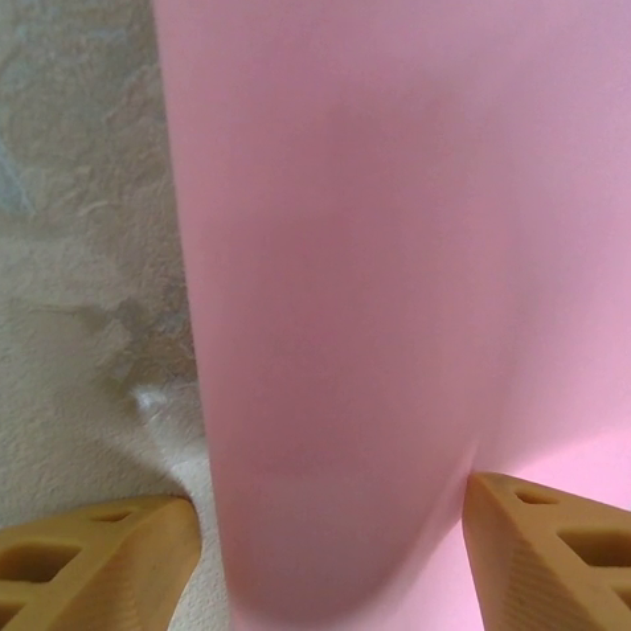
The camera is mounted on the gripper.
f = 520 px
Compared with the jaws, is the pink paper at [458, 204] on the left or the right?
Answer:
right
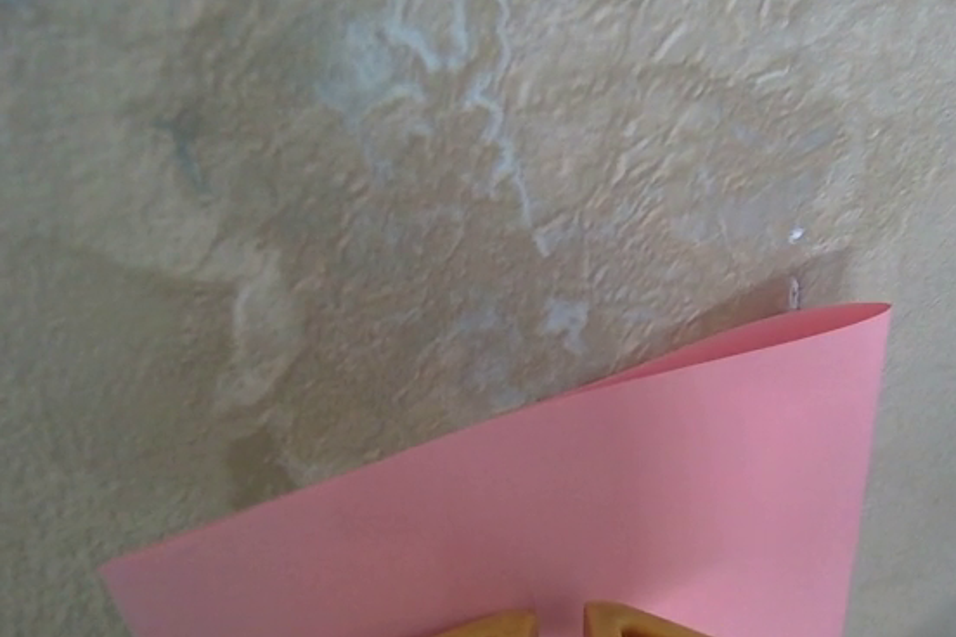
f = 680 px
Compared with the jaws, is the pink paper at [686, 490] on the left or the right?
Answer:
right
